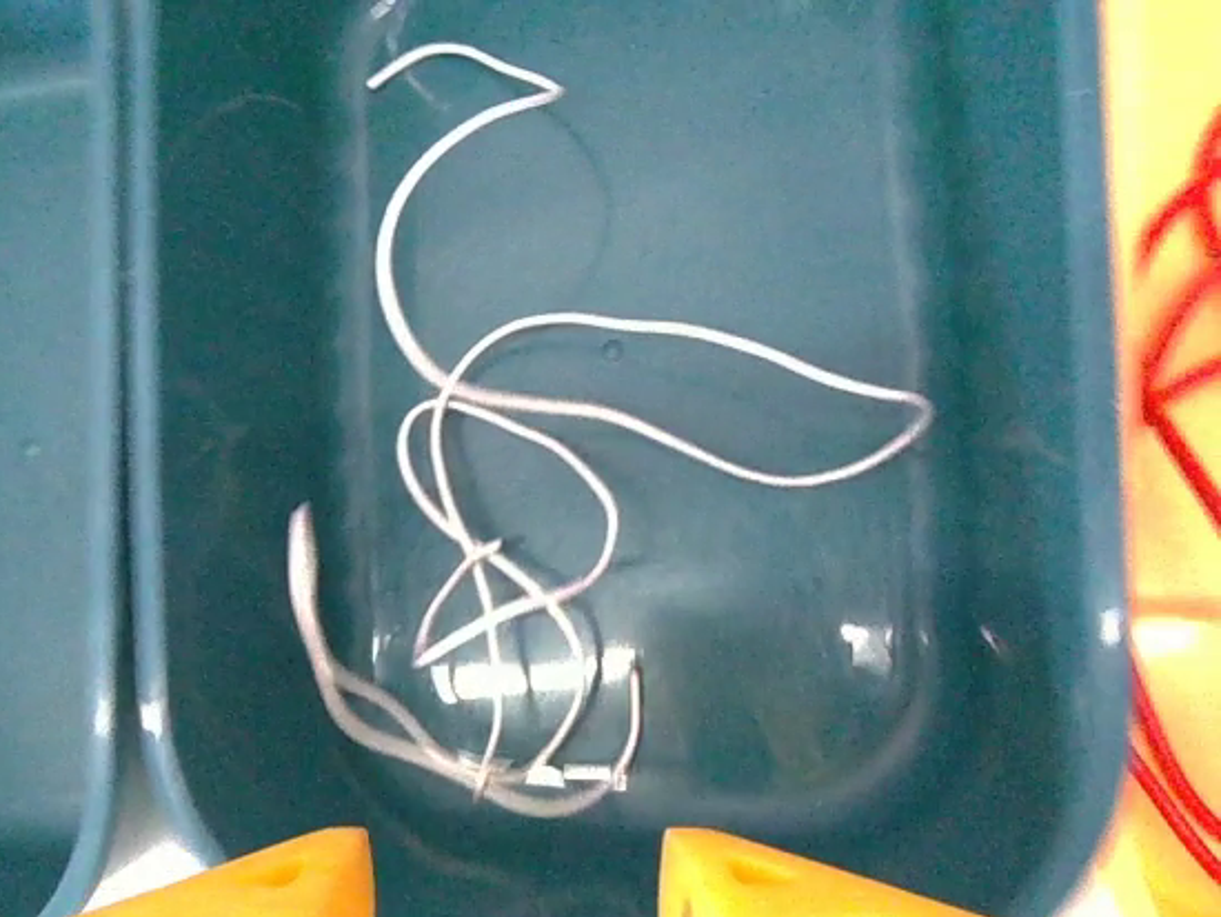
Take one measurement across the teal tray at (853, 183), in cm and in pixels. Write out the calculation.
Actual size ~ 16.2 cm
Edge pixels: (136, 502), (1115, 497)
Size in pixels = sqrt((1115 - 136)**2 + (502 - 497)**2) = 979 px
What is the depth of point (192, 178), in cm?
17.7
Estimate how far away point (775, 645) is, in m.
0.191
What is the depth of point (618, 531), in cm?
20.1
